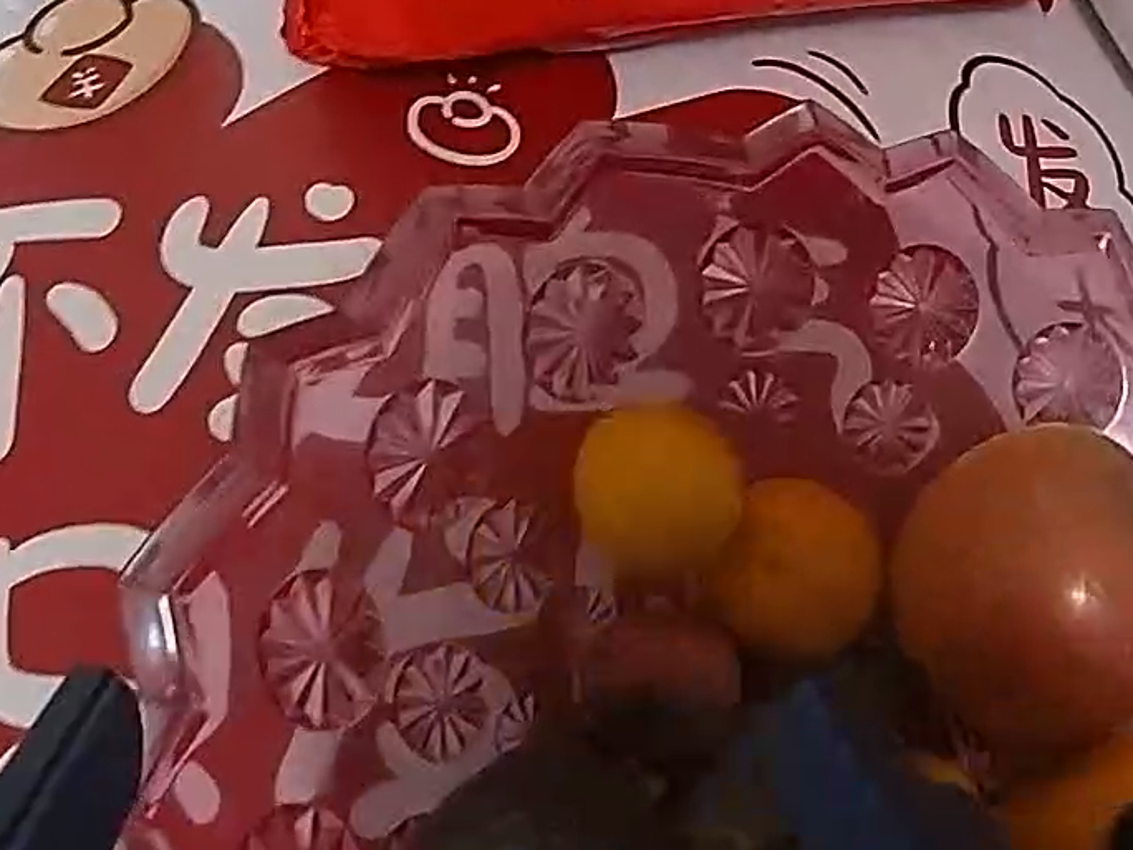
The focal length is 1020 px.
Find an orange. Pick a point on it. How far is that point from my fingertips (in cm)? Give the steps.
Where the fingertips would meet: pixel (446, 686), depth: about 13.1 cm
Orange: pixel (799, 572), depth: about 19.6 cm
Ahead = object depth - fingertip depth = 19.6 - 13.1 = 6.5 cm
Right of the fingertips: about 7.1 cm
Down from the fingertips: about -0.4 cm
Total distance = sqrt(ahead^2 + right^2 + down^2) = sqrt(6.5^2 + 7.1^2 + (-0.4)^2) = 9.6 cm
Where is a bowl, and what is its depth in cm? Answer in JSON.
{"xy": [366, 595], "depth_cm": 18.4}
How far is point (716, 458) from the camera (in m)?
0.20
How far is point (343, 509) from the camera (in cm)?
17.9
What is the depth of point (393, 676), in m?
0.19
